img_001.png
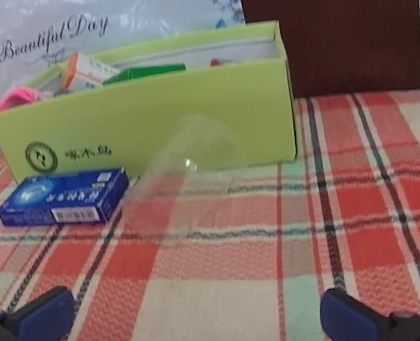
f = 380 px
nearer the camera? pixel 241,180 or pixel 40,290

pixel 40,290

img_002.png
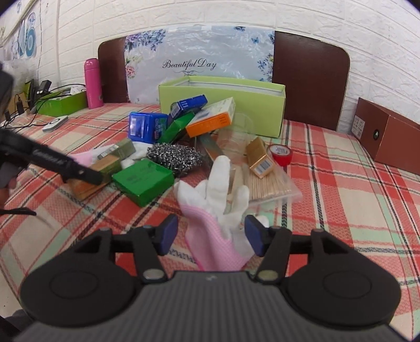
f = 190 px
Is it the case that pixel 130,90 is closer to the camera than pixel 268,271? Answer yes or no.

no

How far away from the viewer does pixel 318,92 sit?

42.7 cm

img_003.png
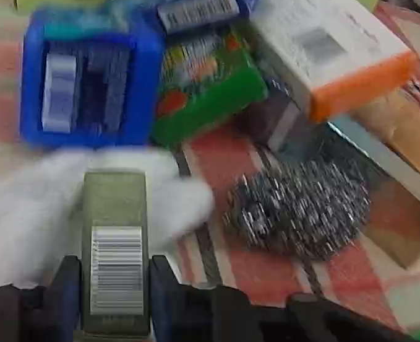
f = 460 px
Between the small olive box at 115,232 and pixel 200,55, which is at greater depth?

pixel 200,55

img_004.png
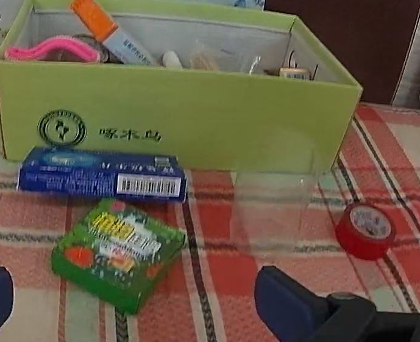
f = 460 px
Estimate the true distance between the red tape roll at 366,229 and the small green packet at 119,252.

18.3 cm

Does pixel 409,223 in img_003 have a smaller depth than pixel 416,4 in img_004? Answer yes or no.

yes

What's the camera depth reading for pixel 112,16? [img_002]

48.7 cm

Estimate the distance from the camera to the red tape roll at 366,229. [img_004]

32.4 cm

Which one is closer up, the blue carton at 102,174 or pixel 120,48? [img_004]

the blue carton at 102,174

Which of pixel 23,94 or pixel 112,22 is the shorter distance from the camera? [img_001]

pixel 23,94

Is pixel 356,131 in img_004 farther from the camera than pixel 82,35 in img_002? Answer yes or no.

no

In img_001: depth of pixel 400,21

38.1 cm

